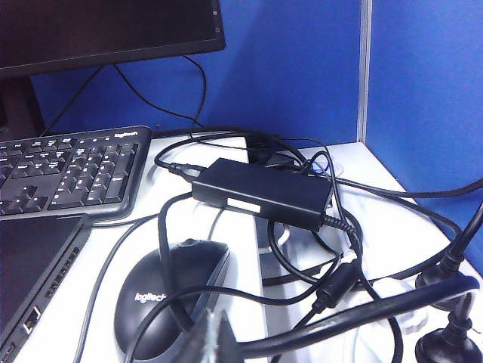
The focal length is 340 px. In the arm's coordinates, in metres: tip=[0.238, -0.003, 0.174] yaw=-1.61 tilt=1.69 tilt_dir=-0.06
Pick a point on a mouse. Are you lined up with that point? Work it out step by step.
Mouse: pixel (142, 277)
Where the gripper would land if it went straight down: below the image
Gap right in the image ~ -0.068 m
Gap up in the image ~ 0.100 m
Image right, in the arm's axes = (cos(yaw), sin(yaw)) = (cos(-1.61), sin(-1.61)) = (-0.039, -0.999)
Image up, in the arm's axes = (-sin(yaw), cos(yaw)) = (0.999, -0.039)
Move = gap right * image right + gap up * image up = -0.068 * (-0.039, -0.999) + 0.100 * (0.999, -0.039) = (0.103, 0.064) m
Goal = tip + move = (0.238, -0.003) + (0.103, 0.064) = (0.341, 0.061) m
Length of the move = sqrt(0.103**2 + 0.064**2) = 0.121 m
Lined up (within 0.02 m)? 0.121 >= 0.02, so no
